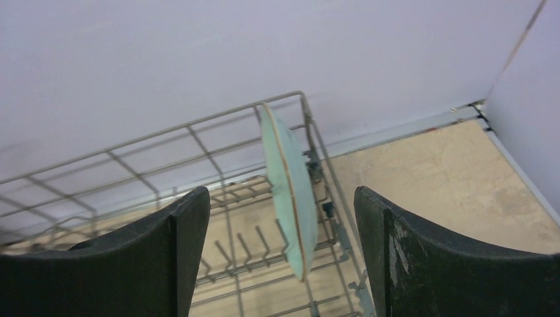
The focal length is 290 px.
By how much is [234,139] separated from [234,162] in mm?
55

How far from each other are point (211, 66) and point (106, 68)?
0.109 m

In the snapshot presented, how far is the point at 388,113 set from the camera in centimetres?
48.2

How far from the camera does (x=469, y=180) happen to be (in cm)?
43.0

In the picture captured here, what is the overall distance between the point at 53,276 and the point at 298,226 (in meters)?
0.187

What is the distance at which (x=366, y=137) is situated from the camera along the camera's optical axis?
0.503 m

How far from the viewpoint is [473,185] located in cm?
42.5

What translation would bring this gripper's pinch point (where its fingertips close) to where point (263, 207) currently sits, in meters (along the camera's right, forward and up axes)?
(-0.033, 0.314, -0.056)

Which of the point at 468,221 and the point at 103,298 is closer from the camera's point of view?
the point at 103,298

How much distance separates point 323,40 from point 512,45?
0.299 meters

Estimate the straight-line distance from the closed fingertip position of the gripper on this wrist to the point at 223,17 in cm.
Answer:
21.9

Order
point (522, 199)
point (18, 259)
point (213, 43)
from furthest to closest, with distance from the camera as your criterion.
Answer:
1. point (522, 199)
2. point (213, 43)
3. point (18, 259)

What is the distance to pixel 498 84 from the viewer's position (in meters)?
0.471

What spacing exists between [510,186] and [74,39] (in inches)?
22.51

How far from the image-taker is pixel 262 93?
0.380 meters

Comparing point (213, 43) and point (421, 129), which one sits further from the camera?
point (421, 129)

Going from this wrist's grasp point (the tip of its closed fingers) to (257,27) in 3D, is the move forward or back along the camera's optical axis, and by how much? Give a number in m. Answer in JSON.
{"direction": "forward", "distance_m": 0.152}

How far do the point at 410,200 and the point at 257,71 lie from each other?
11.40 inches

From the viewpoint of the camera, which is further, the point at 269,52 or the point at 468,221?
the point at 468,221

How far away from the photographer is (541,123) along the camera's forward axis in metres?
0.404

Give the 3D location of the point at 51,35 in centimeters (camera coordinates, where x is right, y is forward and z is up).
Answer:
(-21.7, 26.3, 11.9)

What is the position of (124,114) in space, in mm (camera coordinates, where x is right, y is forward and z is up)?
(-201, 355, 61)

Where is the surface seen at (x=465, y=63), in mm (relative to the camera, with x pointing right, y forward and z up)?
(268, 423, 150)

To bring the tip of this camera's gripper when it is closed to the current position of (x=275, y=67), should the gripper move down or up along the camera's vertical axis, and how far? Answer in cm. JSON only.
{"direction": "up", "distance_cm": 13.3}

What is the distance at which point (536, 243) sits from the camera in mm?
371

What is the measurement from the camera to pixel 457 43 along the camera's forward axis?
0.387 metres

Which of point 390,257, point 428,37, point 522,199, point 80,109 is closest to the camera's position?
point 390,257
